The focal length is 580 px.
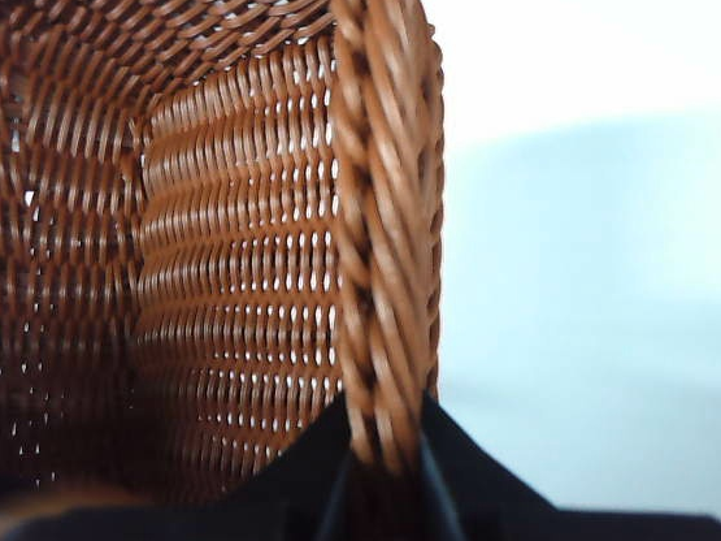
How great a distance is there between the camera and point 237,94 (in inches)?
9.48

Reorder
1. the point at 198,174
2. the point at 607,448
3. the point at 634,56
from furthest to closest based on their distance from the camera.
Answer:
1. the point at 634,56
2. the point at 607,448
3. the point at 198,174

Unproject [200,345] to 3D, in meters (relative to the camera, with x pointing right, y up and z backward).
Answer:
(-0.065, -0.030, -0.240)

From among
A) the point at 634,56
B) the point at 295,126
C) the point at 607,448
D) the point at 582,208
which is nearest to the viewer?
the point at 295,126

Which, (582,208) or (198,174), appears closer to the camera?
(198,174)

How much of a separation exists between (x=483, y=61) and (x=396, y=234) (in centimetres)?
36.6

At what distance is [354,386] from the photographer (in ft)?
0.342

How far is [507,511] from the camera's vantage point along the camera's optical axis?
0.245ft

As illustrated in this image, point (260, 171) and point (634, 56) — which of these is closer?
point (260, 171)

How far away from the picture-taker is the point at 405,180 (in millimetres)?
105

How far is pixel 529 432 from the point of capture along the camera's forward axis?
0.978ft

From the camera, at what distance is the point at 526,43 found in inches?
16.33

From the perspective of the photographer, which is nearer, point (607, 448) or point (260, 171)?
point (260, 171)

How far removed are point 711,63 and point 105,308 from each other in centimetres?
35.0

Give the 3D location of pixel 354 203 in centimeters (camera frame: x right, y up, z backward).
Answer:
(-0.1, 1.2, -10.7)

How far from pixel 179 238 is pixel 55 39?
0.091 meters

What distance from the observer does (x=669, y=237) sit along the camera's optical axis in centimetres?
30.1

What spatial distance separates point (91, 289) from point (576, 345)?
0.780ft

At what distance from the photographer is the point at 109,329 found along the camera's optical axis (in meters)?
0.270

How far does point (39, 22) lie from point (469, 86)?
0.925 ft

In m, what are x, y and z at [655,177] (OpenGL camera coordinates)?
(0.163, 0.051, -0.320)

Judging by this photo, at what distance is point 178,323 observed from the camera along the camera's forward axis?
0.821 feet

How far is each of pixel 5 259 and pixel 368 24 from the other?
20.5 centimetres
